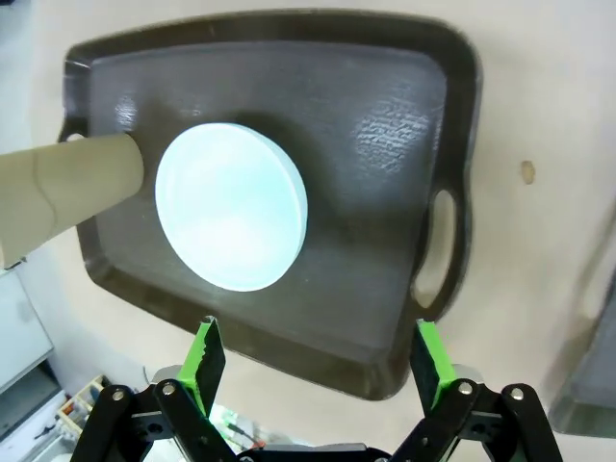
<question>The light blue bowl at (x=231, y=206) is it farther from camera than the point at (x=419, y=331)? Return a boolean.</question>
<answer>True</answer>
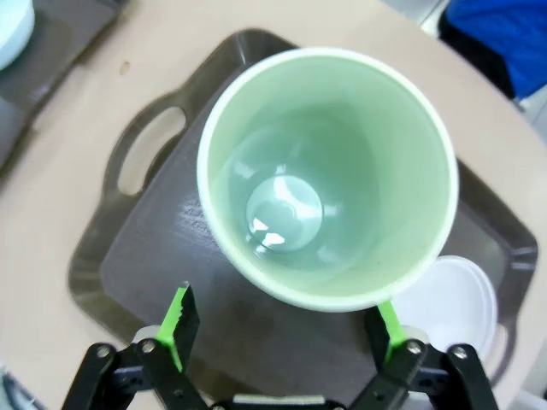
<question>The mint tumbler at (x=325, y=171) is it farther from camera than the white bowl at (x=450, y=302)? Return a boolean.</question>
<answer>False</answer>
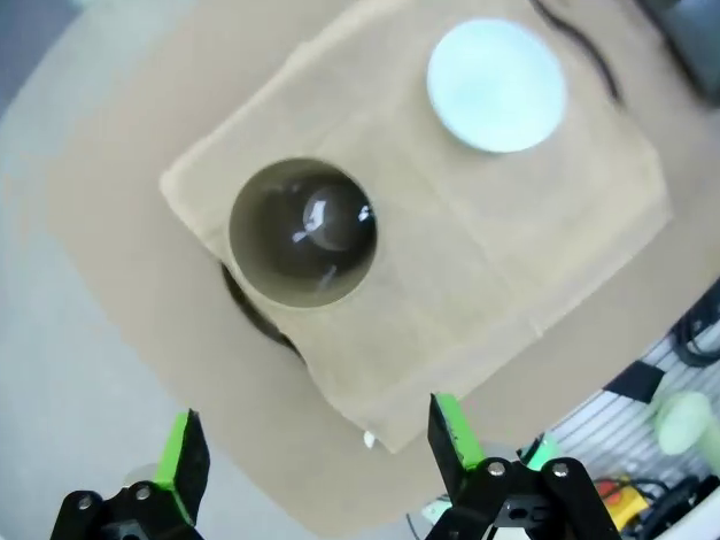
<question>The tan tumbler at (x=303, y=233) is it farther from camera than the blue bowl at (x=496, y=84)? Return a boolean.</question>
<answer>True</answer>
